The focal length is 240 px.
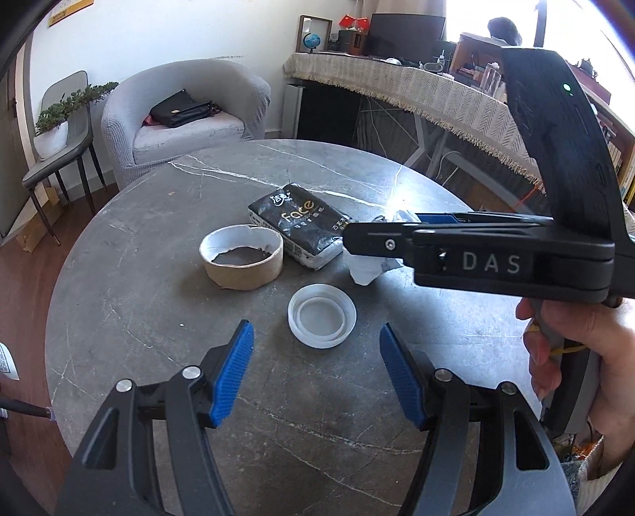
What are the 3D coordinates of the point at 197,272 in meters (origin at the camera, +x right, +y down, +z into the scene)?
(-0.083, 0.007, 0.159)

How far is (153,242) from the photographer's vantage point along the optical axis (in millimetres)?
171

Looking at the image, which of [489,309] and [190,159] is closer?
[489,309]

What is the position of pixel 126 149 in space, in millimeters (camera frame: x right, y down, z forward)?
(-698, -421, 623)

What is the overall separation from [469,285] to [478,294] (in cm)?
14.8

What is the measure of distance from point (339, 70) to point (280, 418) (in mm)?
1328

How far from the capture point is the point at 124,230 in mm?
174

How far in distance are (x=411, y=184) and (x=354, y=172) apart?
8.0 centimetres

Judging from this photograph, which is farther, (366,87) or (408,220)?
(366,87)

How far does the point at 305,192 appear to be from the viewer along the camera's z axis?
201 mm

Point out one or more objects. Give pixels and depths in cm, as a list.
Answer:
- short brown paper tub [242, 258]: 17.3 cm
- tissue pack [302, 226]: 17.7 cm
- white plastic lid [322, 316]: 14.6 cm

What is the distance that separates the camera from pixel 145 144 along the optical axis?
678 millimetres

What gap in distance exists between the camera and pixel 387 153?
142.0 centimetres

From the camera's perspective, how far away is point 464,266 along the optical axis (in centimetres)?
6.7

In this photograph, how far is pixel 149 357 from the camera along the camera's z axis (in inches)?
4.39

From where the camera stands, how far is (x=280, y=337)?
0.137 metres

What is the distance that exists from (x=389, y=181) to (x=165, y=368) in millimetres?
303

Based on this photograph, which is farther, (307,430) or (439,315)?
(439,315)
